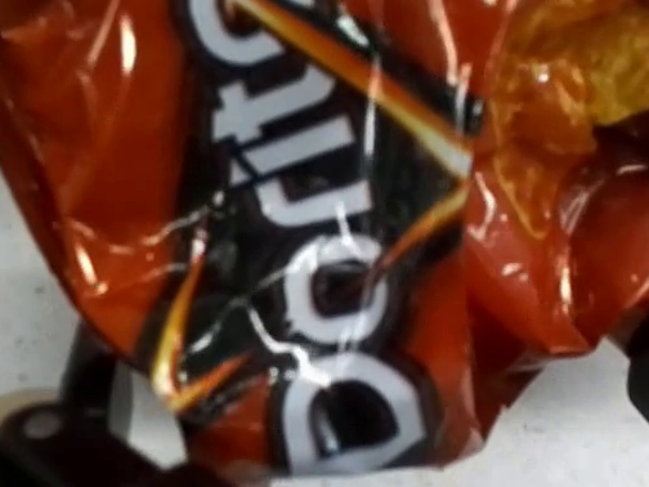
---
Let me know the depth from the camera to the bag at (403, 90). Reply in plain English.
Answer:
Estimated at 114 millimeters.
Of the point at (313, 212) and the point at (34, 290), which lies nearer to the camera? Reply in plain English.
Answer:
The point at (313, 212).
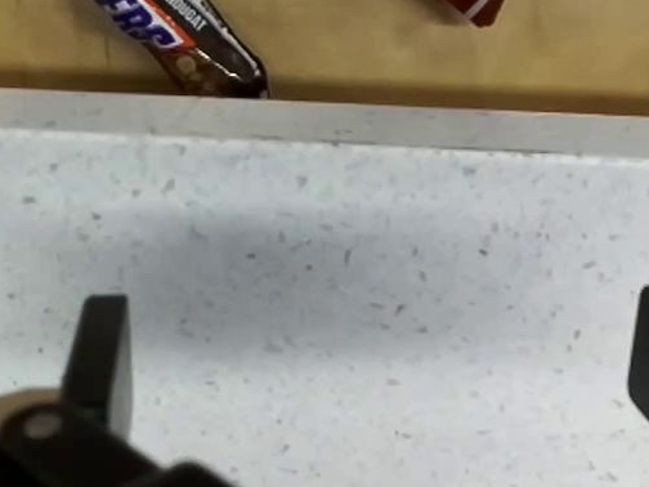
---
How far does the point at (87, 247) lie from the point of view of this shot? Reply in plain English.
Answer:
Its depth is about 223 millimeters.
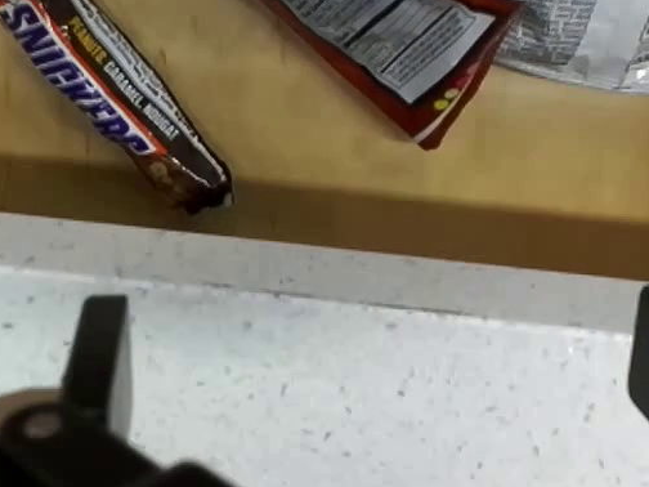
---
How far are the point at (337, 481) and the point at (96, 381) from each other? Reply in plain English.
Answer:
About 158 millimeters, straight-line.
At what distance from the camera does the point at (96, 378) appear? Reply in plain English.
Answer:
Depth: 127 millimeters.
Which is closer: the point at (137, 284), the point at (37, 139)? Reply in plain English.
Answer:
The point at (137, 284) is closest.
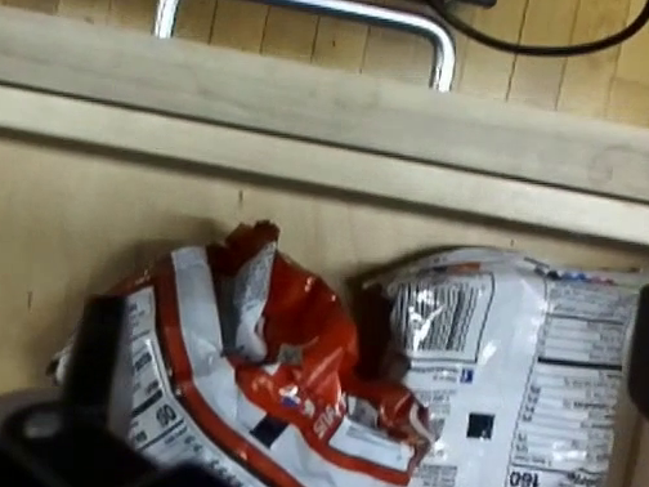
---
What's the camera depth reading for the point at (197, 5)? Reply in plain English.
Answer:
It's roughly 1035 millimeters from the lens.
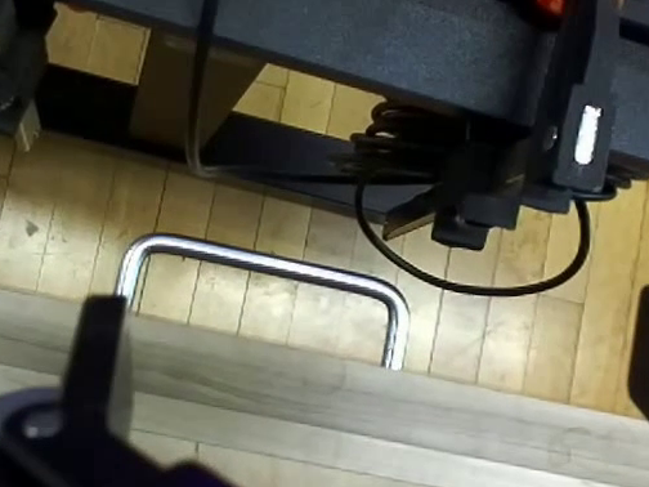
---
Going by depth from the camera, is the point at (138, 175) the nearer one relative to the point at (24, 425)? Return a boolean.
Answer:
False
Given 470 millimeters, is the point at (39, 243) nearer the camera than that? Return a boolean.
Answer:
False
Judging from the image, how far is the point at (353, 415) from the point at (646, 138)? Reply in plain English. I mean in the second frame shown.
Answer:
About 98 millimeters, straight-line.
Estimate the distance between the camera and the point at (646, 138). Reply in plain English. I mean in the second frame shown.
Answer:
It's about 236 millimeters away.
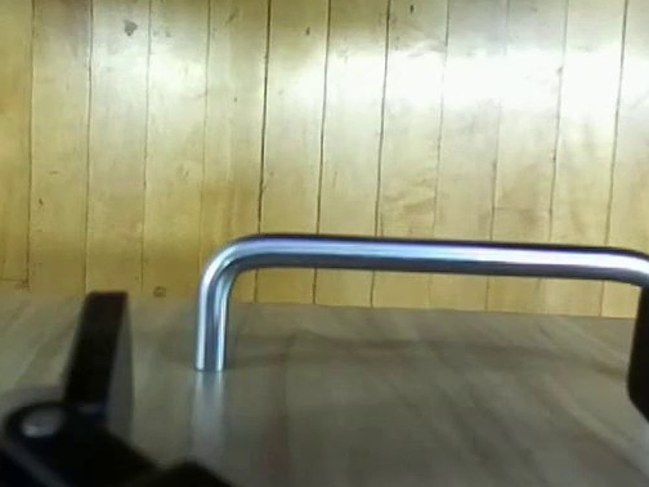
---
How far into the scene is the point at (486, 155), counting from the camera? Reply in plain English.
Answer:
Roughly 965 millimeters from the viewpoint.
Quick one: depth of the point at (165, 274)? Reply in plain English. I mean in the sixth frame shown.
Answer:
The point at (165, 274) sits about 928 millimeters away.
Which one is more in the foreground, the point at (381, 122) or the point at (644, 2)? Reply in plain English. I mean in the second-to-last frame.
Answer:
Should be the point at (644, 2).
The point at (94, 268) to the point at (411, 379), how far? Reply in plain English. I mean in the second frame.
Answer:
Somewhere around 84 millimeters.
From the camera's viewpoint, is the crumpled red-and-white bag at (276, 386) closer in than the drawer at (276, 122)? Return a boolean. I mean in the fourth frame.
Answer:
False
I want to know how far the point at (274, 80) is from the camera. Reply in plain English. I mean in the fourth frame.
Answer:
It's roughly 261 millimeters from the lens.
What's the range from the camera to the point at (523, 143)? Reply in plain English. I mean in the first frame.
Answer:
Roughly 127 millimeters from the viewpoint.
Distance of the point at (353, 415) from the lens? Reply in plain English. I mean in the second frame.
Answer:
Approximately 246 millimeters.
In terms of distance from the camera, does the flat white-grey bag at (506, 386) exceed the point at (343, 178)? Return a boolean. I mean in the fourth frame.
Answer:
True
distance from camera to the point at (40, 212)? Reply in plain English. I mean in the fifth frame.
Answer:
I'd say 1021 millimeters.
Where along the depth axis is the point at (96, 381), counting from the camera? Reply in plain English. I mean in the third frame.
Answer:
About 126 millimeters.
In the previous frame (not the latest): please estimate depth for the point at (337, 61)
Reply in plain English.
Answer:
Roughly 339 millimeters.
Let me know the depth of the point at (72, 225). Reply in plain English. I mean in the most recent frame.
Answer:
The depth is 907 millimeters.
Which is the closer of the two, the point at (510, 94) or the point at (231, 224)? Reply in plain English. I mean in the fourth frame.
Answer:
The point at (231, 224) is nearer the lens.
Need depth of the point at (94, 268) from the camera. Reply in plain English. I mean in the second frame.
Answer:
225 millimeters or so.
